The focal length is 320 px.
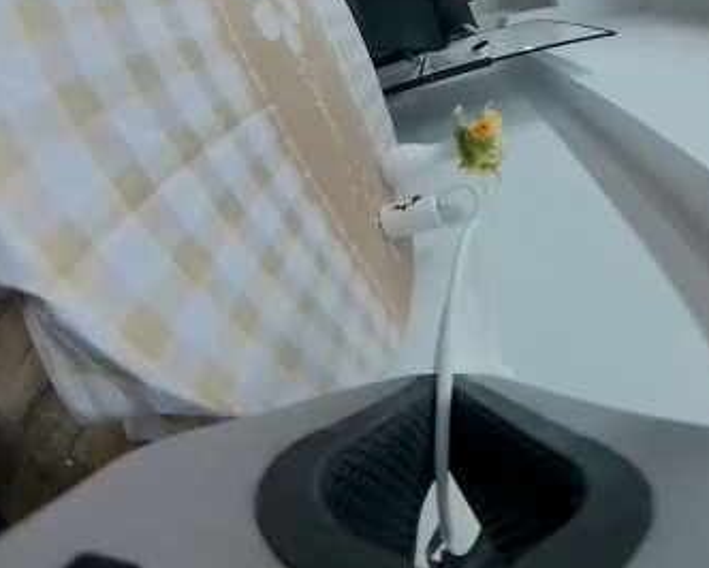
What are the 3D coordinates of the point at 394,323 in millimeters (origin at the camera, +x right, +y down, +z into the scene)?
(69, 72, 587)

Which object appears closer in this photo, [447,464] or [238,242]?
[447,464]

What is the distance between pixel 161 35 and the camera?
0.23 metres

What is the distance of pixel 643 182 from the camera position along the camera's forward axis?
2.079ft

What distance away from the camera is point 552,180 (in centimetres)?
82.2

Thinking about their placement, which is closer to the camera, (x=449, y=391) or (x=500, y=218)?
(x=449, y=391)

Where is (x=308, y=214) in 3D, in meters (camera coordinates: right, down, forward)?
(-0.061, -0.088, 0.418)

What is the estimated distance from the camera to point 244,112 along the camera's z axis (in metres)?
0.33

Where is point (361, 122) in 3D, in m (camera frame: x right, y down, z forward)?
(0.005, -0.355, 0.662)

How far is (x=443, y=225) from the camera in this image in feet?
2.05

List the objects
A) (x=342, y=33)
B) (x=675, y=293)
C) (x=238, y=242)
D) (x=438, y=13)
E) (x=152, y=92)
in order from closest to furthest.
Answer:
1. (x=152, y=92)
2. (x=238, y=242)
3. (x=675, y=293)
4. (x=342, y=33)
5. (x=438, y=13)

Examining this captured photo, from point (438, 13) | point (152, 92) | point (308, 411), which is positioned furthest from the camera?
point (438, 13)

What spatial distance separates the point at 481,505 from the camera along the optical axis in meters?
0.09

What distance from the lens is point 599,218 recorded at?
650 mm

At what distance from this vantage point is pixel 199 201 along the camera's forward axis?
0.883 ft

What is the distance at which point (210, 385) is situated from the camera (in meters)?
0.25

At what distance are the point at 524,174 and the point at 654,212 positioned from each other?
0.44 metres

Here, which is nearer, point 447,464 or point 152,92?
point 447,464

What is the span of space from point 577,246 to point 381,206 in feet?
1.57

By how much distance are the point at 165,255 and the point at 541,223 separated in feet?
2.67

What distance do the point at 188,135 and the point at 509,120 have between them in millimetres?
1399

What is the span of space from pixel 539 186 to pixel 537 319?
0.48 m

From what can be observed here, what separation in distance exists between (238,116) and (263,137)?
42 millimetres
